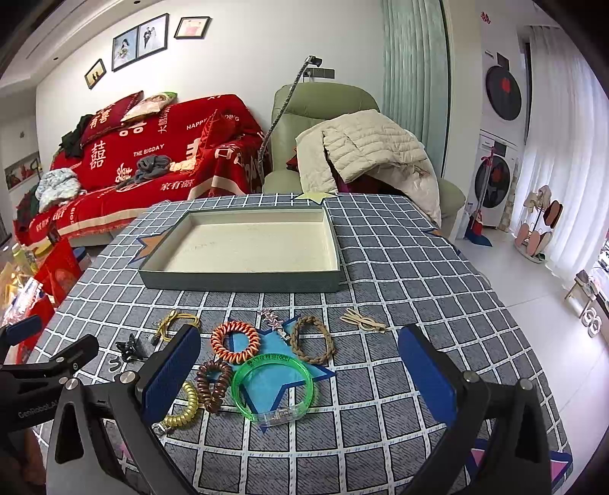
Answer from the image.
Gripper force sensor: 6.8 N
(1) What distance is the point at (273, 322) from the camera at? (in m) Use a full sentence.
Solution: The scene depth at the point at (273, 322) is 0.257 m.
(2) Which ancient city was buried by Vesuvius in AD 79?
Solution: Pompeii was buried by the eruption of Vesuvius in AD 79.
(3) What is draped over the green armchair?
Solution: A cream quilted jacket is draped over the green armchair.
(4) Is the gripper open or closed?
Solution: Open
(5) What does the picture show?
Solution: A living room with a checked tablecloth in front holding an empty tray and assorted hair ties, with a red-covered sofa and a green armchair behind.
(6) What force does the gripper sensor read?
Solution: The gripper force sensor reads 6.8 N.
